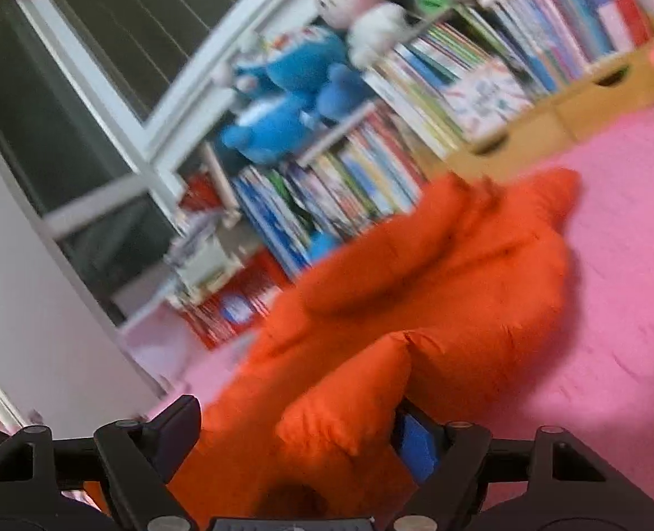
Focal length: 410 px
Tell me how far into the scene the spot at x=106, y=208 sits, measured from the camera.
1: 105.7 centimetres 2: 62.3 centimetres
1
Quick sanity check: the spot at x=450, y=237 more than 27 centimetres out from the camera?
1: Yes 2: No
1
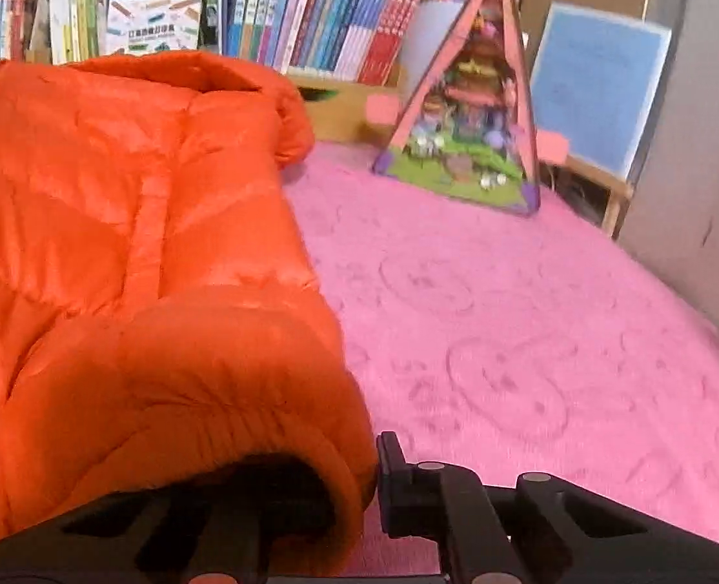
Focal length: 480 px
Tell me how far into the scene the spot at x=553, y=386 sits, measured from the camera.
1: 5.3 centimetres 2: 23.4 centimetres 3: 2.5 centimetres 4: 11.1 centimetres
2
Quick sanity check: the spot at x=700, y=473 more than 30 centimetres out from the camera?
1: No 2: Yes
1
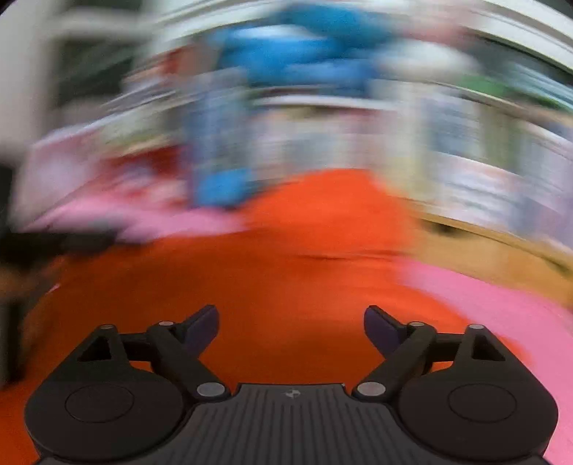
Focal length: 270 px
Tell me how far into the scene the spot at x=382, y=92 sits, measured from the camera.
1: 39.7 centimetres 2: 65.2 centimetres
1
Quick sanity check: the spot at x=461, y=256 more than 20 centimetres out from the camera?
1: Yes 2: No
1
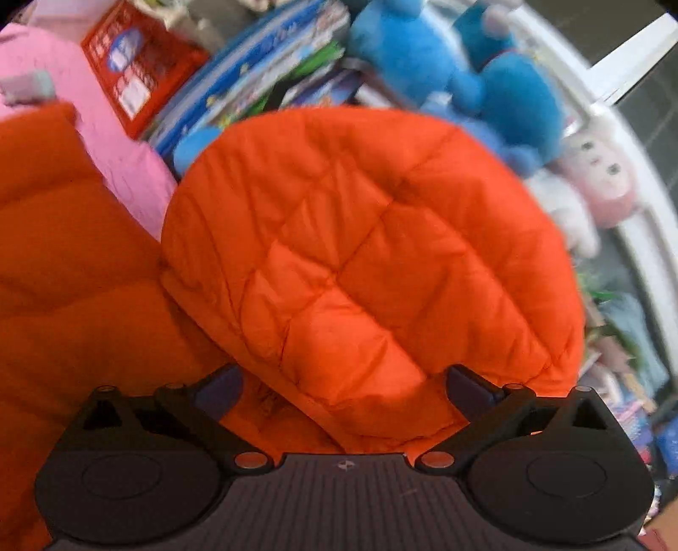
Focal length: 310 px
Tell me how far into the scene the spot at x=565, y=509 sits, measured from the camera.
1: 3.5 centimetres 2: 10.8 centimetres 3: 5.1 centimetres 4: 7.4 centimetres
1
Quick sanity check: the spot at x=348, y=91 more than 20 centimetres out from the camera?
1: No 2: Yes
2
